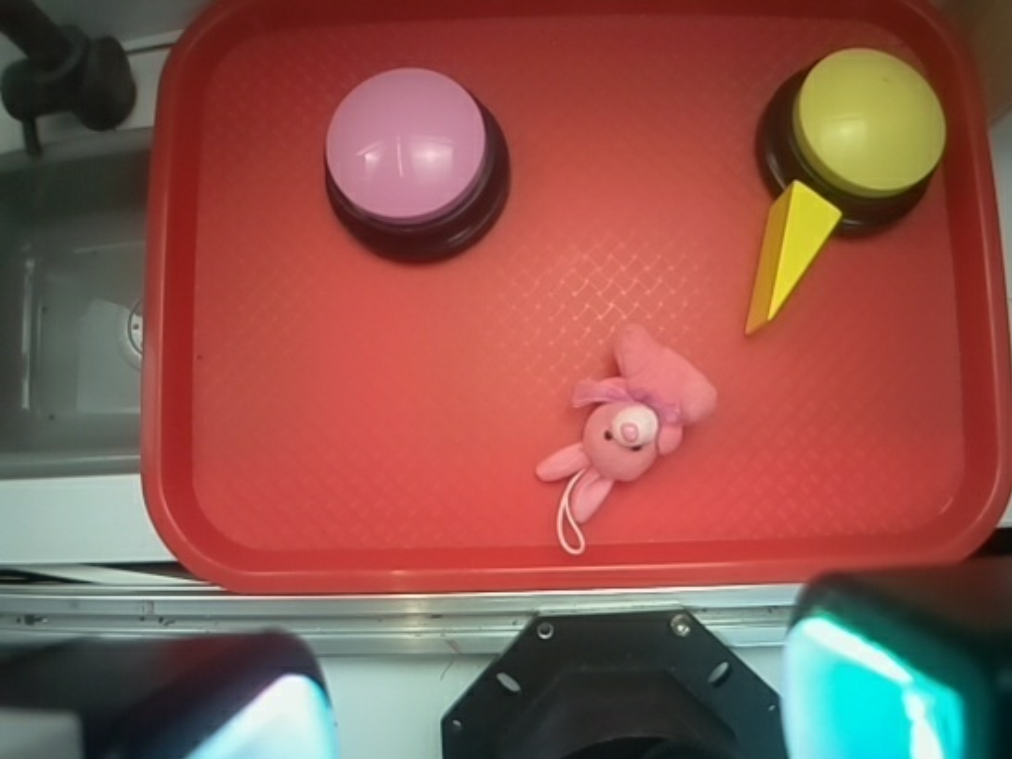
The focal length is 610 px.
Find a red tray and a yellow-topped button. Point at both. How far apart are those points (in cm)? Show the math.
Red tray: pixel (372, 502), depth: about 28.0 cm
Yellow-topped button: pixel (864, 130), depth: about 25.7 cm
Offset across the image: about 27.4 cm
Depth offset = 28.0 - 25.7 = 2.3 cm
Distance = sqrt(offset across the image^2 + depth offset^2) = sqrt(27.4^2 + 2.3^2) = 27.5 cm
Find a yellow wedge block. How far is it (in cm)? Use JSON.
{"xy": [794, 250], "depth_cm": 25.8}
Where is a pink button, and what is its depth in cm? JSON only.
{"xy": [411, 156], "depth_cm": 25.5}
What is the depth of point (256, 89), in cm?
28.9
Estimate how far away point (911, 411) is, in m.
0.290
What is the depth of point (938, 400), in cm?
29.0
